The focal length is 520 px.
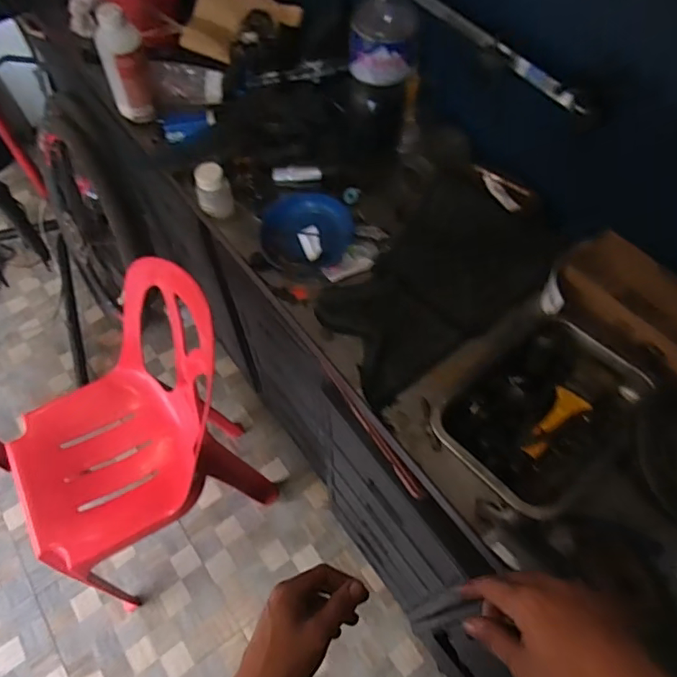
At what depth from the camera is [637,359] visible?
2.157ft

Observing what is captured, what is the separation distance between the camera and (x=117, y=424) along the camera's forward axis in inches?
44.63

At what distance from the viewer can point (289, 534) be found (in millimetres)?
1417

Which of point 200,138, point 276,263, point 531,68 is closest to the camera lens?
point 531,68

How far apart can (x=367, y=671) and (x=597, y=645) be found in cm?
105.8

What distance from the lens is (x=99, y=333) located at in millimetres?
1831

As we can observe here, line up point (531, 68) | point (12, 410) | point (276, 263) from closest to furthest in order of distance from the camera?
point (531, 68) → point (276, 263) → point (12, 410)

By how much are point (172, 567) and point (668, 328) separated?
1.285 meters

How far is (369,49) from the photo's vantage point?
0.695m

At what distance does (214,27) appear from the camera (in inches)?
40.72

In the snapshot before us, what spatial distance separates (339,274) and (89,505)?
73.0 centimetres

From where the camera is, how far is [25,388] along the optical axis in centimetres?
168.3

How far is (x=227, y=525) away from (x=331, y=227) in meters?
0.987

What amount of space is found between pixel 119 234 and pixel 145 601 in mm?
977

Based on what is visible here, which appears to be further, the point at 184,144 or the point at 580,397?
the point at 184,144

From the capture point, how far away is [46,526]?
102.1 centimetres

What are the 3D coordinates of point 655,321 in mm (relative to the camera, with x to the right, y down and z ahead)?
(389, -20, 640)

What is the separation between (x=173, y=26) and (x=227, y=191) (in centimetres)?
46.8

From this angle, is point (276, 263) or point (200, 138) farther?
point (200, 138)

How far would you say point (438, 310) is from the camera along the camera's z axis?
733 mm

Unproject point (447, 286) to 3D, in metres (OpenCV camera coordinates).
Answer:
(0.156, -0.073, 0.744)

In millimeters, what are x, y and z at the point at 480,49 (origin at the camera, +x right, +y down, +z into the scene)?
(188, -380, 704)

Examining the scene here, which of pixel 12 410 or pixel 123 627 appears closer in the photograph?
pixel 123 627
